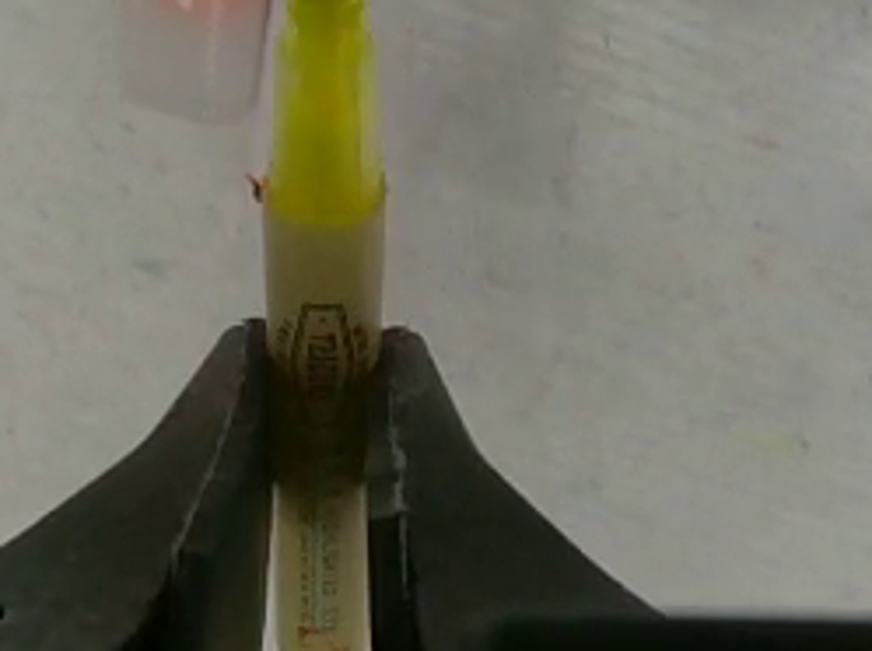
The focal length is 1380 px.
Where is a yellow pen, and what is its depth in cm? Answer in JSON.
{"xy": [327, 173], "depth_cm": 12.0}
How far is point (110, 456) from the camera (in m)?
0.28
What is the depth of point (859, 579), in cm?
24.7
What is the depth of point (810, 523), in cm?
24.4
